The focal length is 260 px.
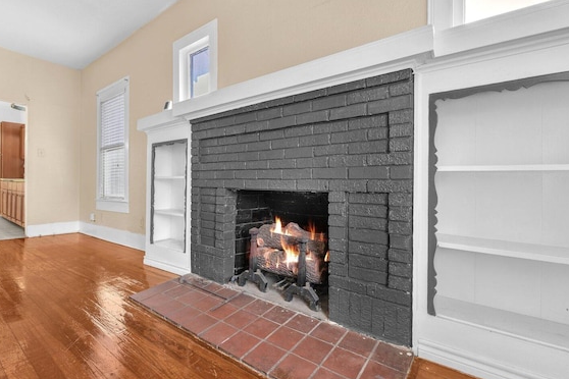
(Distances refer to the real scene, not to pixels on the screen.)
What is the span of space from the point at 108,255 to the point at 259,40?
321cm

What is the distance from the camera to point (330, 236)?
5.59 ft

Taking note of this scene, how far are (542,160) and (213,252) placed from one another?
233 centimetres

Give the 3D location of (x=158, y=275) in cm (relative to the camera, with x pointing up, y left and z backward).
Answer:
(-89, 130, -261)

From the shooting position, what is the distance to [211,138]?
241 cm

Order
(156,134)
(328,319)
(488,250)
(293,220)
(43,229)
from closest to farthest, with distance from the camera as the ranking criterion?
1. (488,250)
2. (328,319)
3. (293,220)
4. (156,134)
5. (43,229)

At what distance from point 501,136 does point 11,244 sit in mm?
6041

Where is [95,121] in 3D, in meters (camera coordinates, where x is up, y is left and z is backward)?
(1.19, 3.35, -4.59)

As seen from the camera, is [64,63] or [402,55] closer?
[402,55]

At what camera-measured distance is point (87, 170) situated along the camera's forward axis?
4767mm

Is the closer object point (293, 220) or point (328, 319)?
point (328, 319)

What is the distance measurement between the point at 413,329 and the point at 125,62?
4.84 meters

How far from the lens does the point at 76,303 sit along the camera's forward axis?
1979 millimetres

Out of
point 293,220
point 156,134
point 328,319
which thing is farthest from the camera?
point 156,134

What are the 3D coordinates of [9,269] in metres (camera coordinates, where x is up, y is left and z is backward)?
(-0.88, 3.00, -2.75)

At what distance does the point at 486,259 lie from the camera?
1.49 meters

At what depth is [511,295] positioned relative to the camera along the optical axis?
4.67ft

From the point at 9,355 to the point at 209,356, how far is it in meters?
1.08

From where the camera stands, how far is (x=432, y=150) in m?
1.43

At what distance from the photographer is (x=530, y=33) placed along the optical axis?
1.18 metres

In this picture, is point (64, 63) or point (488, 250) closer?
point (488, 250)

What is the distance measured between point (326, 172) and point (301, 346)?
3.47 ft

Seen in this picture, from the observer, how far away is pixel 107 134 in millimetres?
4343
